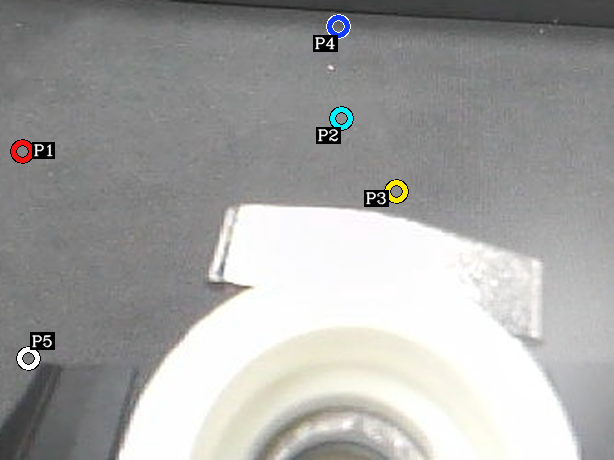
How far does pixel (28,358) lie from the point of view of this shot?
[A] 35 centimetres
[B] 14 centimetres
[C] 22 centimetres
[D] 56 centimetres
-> D
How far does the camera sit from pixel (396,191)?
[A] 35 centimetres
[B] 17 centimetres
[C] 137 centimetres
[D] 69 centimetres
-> D
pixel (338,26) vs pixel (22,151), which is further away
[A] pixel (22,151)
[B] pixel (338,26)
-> B
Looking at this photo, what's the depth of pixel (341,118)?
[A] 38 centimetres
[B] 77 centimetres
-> B
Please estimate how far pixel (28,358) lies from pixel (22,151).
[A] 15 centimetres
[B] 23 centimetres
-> B
